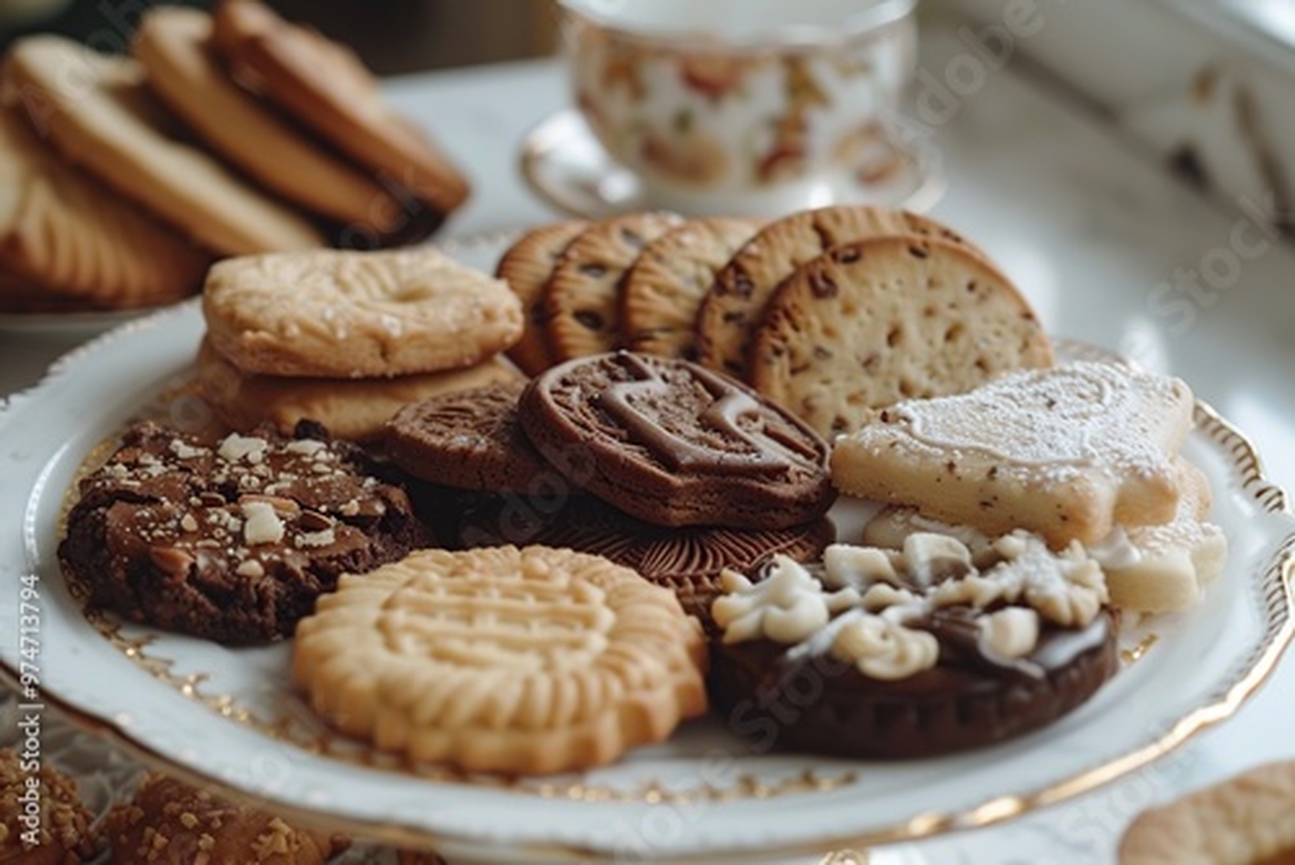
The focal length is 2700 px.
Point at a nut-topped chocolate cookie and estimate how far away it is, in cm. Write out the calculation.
Location: (910, 646)
Opposite edges: (713, 666), (1112, 625)
Apparent span = √((1112 − 713)² + (666 − 625)²) = 401 px
True span ≈ 7.1 cm
Distance = focal length × true span ÷ apparent span = 2700 × 7.1 ÷ 401 = 47.8 cm
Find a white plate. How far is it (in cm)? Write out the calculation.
Location: (615, 187)
Opposite edges: (521, 167), (941, 182)
Apparent span = √((941 − 521)² + (182 − 167)²) = 420 px
True span ≈ 12.5 cm
Distance = focal length × true span ÷ apparent span = 2700 × 12.5 ÷ 420 = 80.4 cm
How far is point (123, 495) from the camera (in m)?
0.52
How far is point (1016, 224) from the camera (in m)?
0.80
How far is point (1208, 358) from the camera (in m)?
0.71
